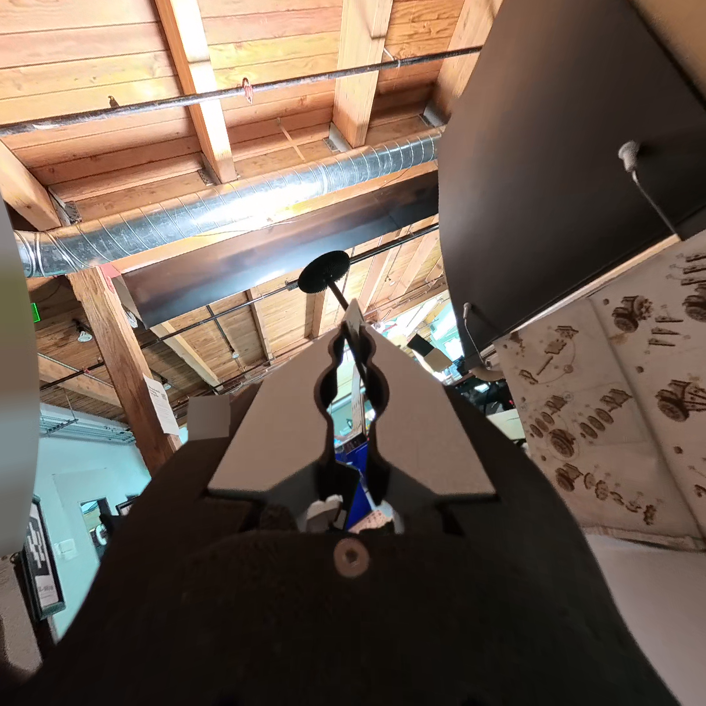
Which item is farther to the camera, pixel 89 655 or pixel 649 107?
pixel 649 107

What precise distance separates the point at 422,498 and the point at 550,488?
0.092 ft

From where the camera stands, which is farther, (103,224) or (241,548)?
(103,224)

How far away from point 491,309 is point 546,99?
200 millimetres

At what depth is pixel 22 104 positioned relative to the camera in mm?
1708

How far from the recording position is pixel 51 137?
189.9 centimetres

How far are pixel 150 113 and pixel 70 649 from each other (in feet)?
9.752

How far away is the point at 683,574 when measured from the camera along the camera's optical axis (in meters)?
0.162

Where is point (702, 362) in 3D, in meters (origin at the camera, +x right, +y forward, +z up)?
(0.194, 0.164, -0.005)

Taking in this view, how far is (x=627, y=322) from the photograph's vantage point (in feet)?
0.652

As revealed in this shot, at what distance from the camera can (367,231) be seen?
3073mm

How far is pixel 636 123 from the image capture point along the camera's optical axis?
19.9 cm

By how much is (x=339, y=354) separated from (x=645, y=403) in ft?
0.680

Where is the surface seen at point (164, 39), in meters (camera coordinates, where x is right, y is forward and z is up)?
(-1.146, 1.798, 1.903)

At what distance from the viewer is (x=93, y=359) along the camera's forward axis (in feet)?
12.538

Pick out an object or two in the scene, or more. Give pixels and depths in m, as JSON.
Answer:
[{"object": "sheet", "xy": [588, 412], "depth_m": 0.218}, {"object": "black panel", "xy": [554, 153], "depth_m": 0.266}]

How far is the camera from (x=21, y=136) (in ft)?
5.980

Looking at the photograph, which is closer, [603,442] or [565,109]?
[603,442]
